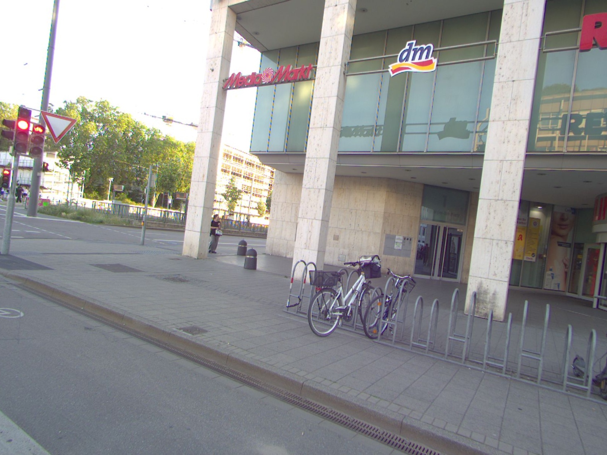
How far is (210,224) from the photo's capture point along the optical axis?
47.1ft

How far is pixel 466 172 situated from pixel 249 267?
8360mm

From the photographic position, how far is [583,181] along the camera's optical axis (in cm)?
1235

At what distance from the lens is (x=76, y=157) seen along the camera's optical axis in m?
30.6

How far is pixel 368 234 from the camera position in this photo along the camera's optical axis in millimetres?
17068

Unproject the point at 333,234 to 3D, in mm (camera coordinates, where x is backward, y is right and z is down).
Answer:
(-17863, 1415, 337)

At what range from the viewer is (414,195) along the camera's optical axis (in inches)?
669

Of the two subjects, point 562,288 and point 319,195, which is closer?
point 319,195

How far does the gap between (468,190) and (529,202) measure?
368 cm

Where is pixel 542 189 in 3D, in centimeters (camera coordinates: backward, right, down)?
(-1463, 930, -141)

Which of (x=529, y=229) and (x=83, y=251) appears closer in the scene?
(x=83, y=251)

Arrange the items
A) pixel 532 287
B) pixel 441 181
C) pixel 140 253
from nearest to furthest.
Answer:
1. pixel 140 253
2. pixel 441 181
3. pixel 532 287

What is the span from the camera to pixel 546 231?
19979mm

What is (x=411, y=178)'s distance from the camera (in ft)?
52.8

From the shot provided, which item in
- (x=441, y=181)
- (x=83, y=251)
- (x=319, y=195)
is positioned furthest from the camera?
(x=441, y=181)

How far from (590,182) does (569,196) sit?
3301 millimetres

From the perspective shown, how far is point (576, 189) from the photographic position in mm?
13735

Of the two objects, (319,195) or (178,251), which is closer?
(319,195)

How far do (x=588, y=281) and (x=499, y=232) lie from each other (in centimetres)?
1368

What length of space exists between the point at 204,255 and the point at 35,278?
24.4 ft

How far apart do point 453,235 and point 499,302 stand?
16033 mm

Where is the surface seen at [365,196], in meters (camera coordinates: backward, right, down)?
(-17.25, 2.87, -1.36)

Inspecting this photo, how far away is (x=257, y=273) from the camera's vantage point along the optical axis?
1227 centimetres
